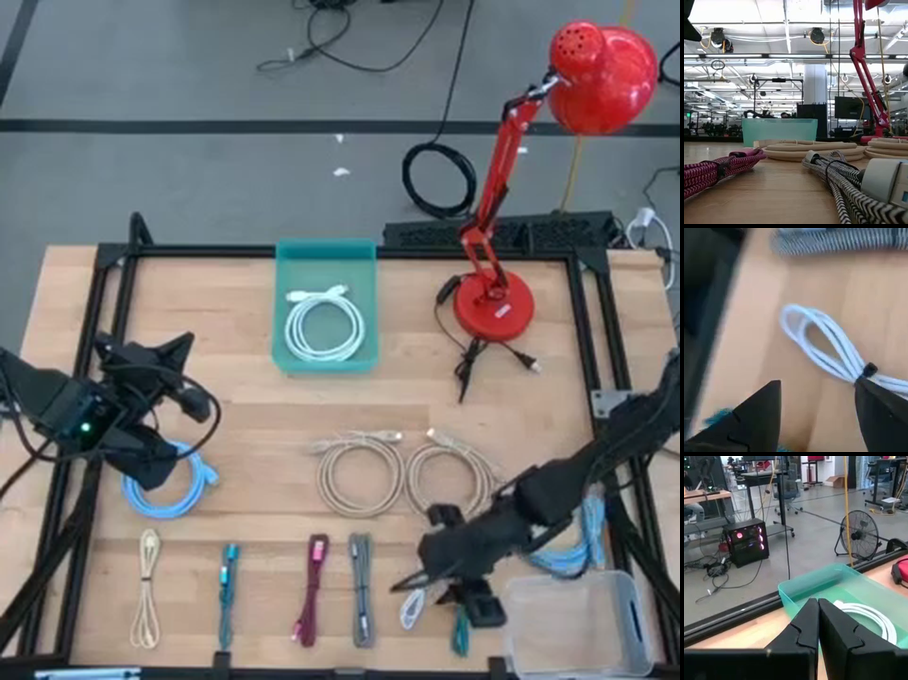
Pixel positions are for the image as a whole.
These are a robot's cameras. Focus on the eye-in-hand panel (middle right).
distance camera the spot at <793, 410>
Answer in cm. 16.7 cm.
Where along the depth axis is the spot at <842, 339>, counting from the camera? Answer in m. 0.156 m.
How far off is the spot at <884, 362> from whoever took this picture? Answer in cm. 15.3 cm.
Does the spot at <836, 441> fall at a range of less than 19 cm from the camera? Yes.
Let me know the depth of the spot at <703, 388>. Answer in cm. 19.7 cm.
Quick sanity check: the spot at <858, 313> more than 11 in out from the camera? No.
